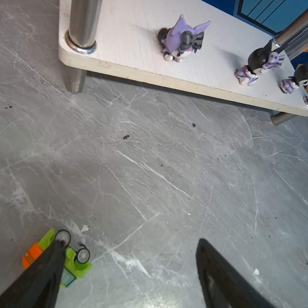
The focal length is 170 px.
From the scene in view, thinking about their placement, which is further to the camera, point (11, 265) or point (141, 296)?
point (141, 296)

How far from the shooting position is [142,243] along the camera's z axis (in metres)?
0.196

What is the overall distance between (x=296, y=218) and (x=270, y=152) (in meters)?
0.124

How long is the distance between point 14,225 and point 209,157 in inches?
10.73

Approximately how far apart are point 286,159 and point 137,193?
370 mm

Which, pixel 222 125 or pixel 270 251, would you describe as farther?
pixel 222 125

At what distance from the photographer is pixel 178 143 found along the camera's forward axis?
0.275m

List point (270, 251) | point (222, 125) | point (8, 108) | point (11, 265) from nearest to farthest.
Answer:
point (11, 265), point (8, 108), point (270, 251), point (222, 125)

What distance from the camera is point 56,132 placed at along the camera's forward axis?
7.27 inches

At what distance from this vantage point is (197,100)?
0.334m

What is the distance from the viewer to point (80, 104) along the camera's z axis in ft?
0.689

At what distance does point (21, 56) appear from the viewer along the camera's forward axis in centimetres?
19.0

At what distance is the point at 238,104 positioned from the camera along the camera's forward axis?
0.403 meters

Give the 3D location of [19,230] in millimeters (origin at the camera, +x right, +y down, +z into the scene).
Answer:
(-122, 65, 141)

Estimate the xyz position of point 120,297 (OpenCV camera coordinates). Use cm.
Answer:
(-3.4, 13.1, 16.8)

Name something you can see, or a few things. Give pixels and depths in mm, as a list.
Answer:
- green-orange car (73, 260): 135 mm

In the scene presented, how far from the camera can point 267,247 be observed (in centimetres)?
29.6

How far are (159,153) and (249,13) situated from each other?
61.1cm
